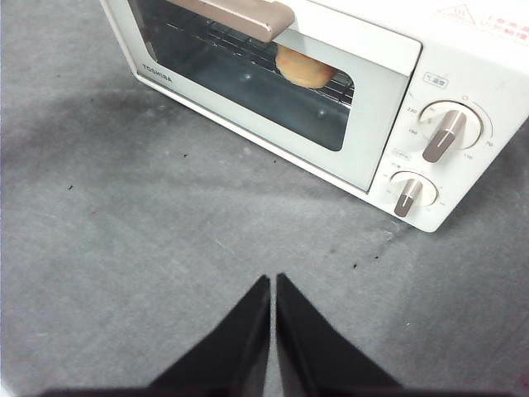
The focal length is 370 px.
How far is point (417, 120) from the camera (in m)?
0.241
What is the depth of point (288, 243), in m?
0.357
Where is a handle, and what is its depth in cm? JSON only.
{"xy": [261, 20], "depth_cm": 22.1}
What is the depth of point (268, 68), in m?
0.443
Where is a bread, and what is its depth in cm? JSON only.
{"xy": [298, 68], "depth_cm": 31.8}
